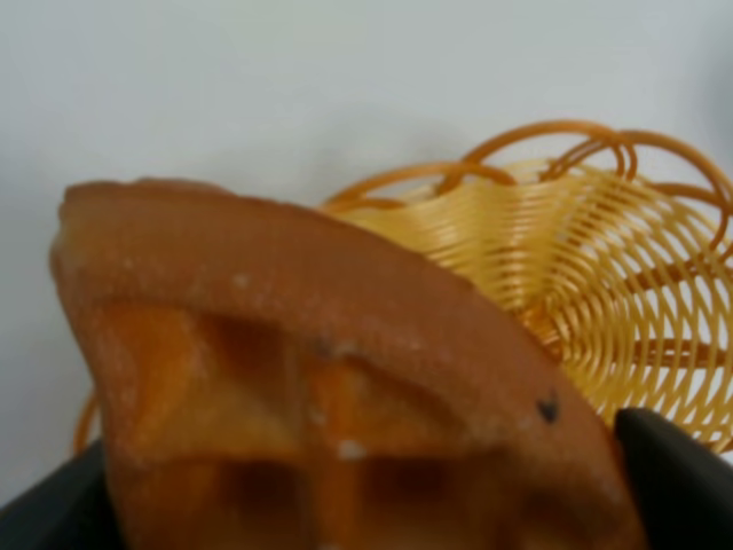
Judging from the image, how far is the surface at (363,512) from the surface at (128,334) (centimetres)? Tell me briefly.
Somewhere around 3.3cm.

Okay, the surface at (128,334) versus the surface at (195,33): which one's closer to the camera? Tell me briefly.
The surface at (128,334) is in front.

Is the surface at (363,512) nearer than 5cm to the camera or not?
no

Is the surface at (653,104) nearer than 10cm to the camera or not?
no

what depth is the surface at (574,350) at
I need it in centimetres. Tell me briefly.
I'd estimate 21.7cm.

I want to know how far the surface at (653,104) is from the surface at (211,422). I need it in centimetres. Tell me briefly.
About 20.2cm apart.

The surface at (211,422) — depth (centimetres)? Tell me briefly.
Estimated at 7.7cm.

